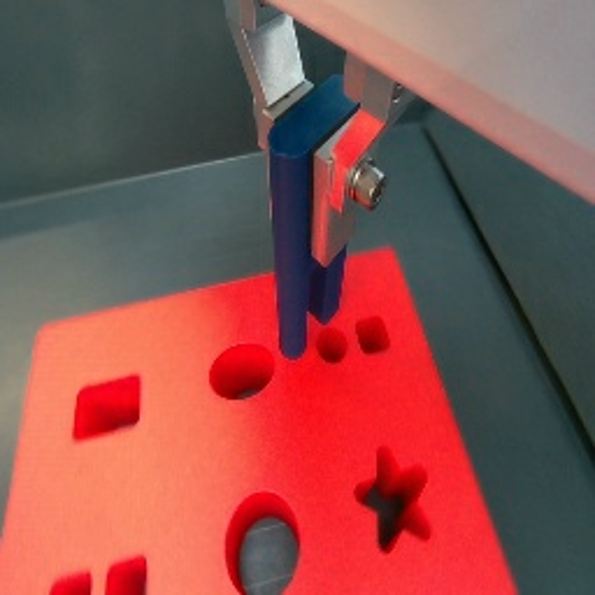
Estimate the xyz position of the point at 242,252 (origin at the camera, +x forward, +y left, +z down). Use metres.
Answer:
(0.307, 0.041, -0.029)

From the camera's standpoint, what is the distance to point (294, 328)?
179mm

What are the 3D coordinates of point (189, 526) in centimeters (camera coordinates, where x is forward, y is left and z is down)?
(17.2, 4.8, 8.2)

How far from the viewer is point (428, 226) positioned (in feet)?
1.05

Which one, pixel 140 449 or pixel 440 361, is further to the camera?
pixel 440 361

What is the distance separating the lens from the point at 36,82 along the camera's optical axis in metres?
0.29

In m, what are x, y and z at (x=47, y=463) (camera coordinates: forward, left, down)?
(0.184, 0.125, 0.064)

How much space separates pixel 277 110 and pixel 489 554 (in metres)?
0.17

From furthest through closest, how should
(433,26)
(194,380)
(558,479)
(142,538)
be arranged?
1. (558,479)
2. (194,380)
3. (142,538)
4. (433,26)

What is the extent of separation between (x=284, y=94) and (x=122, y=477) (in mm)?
157

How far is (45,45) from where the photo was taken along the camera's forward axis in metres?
0.28

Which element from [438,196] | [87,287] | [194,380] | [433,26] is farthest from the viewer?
[438,196]

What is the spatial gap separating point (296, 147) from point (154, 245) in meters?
0.23

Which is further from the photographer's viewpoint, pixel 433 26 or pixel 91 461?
pixel 91 461

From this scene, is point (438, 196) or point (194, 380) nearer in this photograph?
point (194, 380)

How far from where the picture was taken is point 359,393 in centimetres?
20.0

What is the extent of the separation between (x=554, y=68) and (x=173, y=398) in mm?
191

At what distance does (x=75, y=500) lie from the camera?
0.18 metres

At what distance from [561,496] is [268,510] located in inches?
7.12

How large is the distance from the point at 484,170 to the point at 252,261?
20.8 cm

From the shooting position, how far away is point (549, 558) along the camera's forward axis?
20.8 centimetres

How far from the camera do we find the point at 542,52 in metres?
0.06

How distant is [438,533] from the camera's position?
170mm
